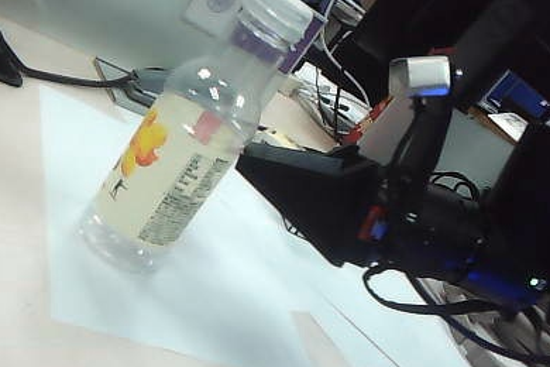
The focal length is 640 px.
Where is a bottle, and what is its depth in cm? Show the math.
Location: (193, 133)
Edge pixels: (158, 99), (238, 152)
Size in pixels = √((238 − 158)² + (152 − 99)²) = 96 px
True size ≈ 5.8 cm
Distance = focal length × true size ÷ size in pixels = 640 × 5.8 ÷ 96 = 38.7 cm
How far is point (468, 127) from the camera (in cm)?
109.7
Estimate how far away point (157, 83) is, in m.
0.68
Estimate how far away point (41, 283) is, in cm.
37.1
